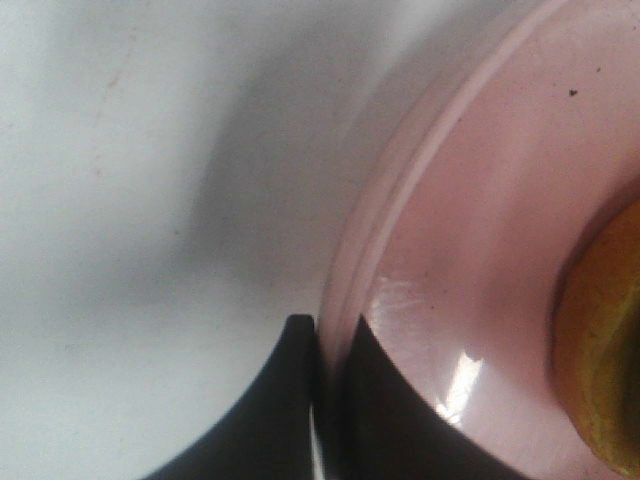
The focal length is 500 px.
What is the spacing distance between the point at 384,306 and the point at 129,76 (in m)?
0.079

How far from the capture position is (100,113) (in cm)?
11.8

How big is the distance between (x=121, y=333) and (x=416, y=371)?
0.260ft

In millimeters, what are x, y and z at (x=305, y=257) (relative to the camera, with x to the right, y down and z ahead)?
(-4, 11, 152)

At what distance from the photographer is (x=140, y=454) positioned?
5.95 inches

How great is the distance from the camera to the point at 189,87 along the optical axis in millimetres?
124

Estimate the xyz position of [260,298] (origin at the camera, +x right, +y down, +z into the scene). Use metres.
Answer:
(-0.018, 0.024, 0.151)

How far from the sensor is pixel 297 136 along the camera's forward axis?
139mm

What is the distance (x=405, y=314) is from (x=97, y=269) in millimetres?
79

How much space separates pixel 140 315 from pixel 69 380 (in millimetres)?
25

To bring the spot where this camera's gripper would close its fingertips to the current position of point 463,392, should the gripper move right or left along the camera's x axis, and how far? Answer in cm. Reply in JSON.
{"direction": "right", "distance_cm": 3.5}

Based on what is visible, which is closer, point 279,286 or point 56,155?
point 56,155

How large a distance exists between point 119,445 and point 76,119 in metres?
0.094

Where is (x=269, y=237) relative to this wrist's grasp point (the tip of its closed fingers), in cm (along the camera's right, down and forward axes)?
(-1.5, -2.6, 2.5)

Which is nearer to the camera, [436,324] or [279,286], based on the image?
[436,324]

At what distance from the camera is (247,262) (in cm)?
14.5

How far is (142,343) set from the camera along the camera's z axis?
14.0cm

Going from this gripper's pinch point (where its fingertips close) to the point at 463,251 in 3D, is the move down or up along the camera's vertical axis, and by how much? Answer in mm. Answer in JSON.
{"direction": "up", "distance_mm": 24}

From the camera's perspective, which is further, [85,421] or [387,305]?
[85,421]

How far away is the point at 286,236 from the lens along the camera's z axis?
0.148 metres

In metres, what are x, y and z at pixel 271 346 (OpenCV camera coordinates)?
(-0.015, 0.040, 0.157)

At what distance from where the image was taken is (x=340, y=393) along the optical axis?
0.310 feet

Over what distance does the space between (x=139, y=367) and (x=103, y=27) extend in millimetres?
90

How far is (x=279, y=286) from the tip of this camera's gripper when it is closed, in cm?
3.6

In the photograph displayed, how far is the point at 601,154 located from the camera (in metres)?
0.117
